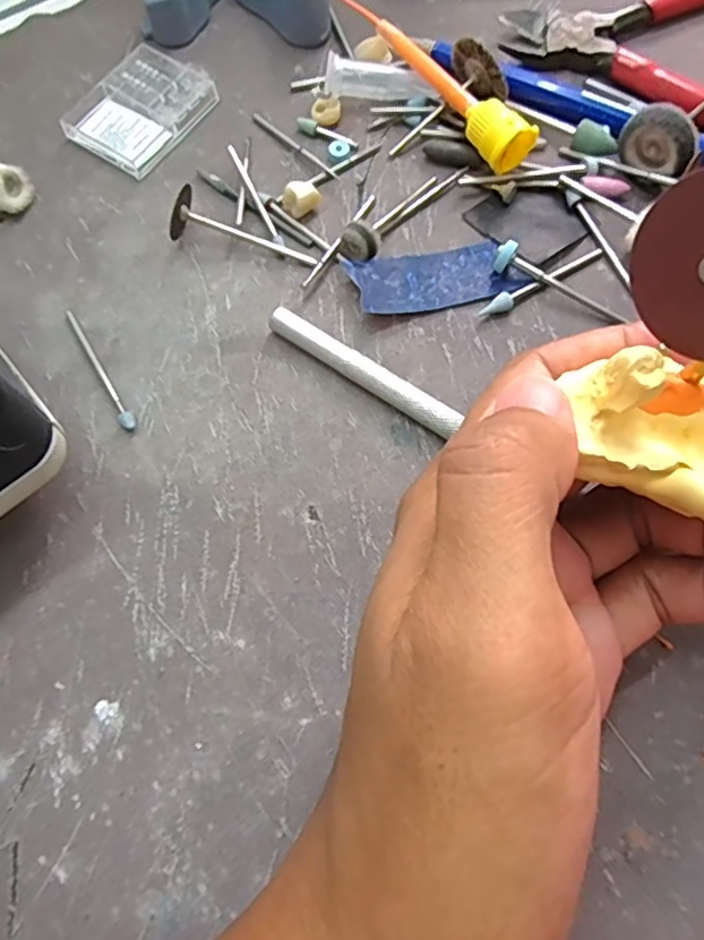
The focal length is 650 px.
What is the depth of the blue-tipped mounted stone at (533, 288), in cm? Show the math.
Opposite edges: (481, 316), (598, 249)
Real span ~ 4.2 cm
Span in the image = sqrt((598 - 481)**2 + (316 - 249)**2) = 135 px
Depth = focal length * real span / span in the image = 650 * 4.2 / 135 = 20.2 cm
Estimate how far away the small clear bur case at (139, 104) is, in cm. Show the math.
Opposite edges: (95, 155), (191, 63)
Real span ~ 4.6 cm
Span in the image = sqrt((191 - 95)**2 + (155 - 63)**2) = 133 px
Depth = focal length * real span / span in the image = 650 * 4.6 / 133 = 22.5 cm
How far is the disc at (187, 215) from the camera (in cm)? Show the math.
Opposite edges: (181, 188), (312, 266)
Real span ~ 4.8 cm
Span in the image = sqrt((312 - 181)**2 + (266 - 188)**2) = 152 px
Depth = focal length * real span / span in the image = 650 * 4.8 / 152 = 20.5 cm
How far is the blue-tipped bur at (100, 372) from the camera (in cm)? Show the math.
Opposite edges: (70, 311), (132, 432)
Real span ~ 4.0 cm
Span in the image = sqrt((132 - 70)**2 + (432 - 311)**2) = 136 px
Depth = focal length * real span / span in the image = 650 * 4.0 / 136 = 19.1 cm
